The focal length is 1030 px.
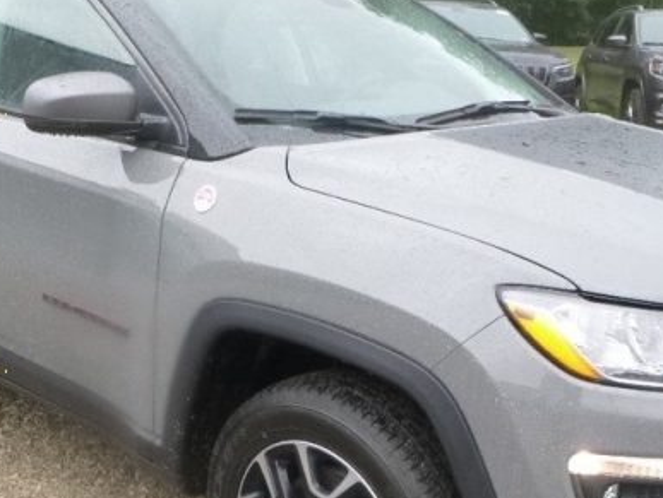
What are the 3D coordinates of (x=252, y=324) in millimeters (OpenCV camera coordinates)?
(-182, 175, 2372)

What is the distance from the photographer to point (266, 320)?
2345 mm

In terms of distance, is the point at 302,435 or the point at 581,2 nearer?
the point at 302,435

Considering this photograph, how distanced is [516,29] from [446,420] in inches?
393

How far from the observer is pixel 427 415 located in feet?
6.98

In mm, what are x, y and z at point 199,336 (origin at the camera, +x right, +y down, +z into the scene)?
(-320, 213, 2494)

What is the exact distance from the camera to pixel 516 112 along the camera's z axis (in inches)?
126

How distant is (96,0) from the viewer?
2890mm

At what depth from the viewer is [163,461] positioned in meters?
2.71

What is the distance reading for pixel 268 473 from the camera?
246 cm

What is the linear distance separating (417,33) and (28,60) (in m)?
1.24

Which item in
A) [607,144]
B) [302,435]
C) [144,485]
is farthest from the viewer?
[144,485]

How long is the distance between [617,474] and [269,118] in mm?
1294

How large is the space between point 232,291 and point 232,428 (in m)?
0.35

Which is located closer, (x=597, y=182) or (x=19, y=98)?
(x=597, y=182)

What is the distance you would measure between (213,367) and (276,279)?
386 mm

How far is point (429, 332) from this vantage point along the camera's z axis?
209 centimetres

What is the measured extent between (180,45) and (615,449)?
157 centimetres

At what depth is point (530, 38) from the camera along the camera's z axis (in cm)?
1128

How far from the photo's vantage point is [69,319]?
2861 millimetres

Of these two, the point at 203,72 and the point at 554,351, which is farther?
the point at 203,72

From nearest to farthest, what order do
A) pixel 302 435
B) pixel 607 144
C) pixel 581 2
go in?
1. pixel 302 435
2. pixel 607 144
3. pixel 581 2

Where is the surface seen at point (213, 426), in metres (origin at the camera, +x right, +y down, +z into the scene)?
(-0.31, 0.47, 2.72)
